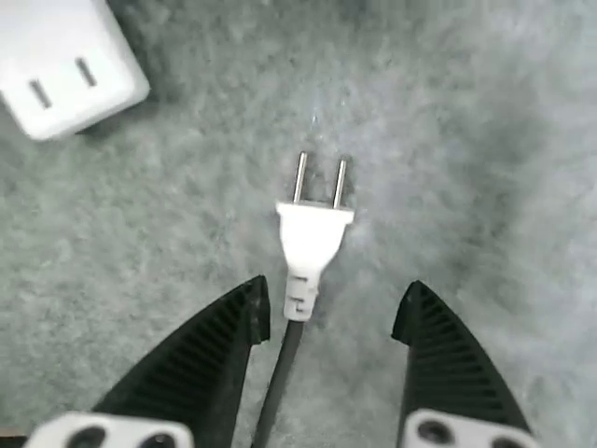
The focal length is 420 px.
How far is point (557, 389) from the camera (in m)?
0.186
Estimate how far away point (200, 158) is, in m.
0.136
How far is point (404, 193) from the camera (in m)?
0.149
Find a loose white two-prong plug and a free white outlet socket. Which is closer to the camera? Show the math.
Loose white two-prong plug: at (311, 236), depth ≈ 14.0 cm
Free white outlet socket: at (65, 76), depth ≈ 10.9 cm
Comparison: 10.9 < 14.0
Closer: free white outlet socket
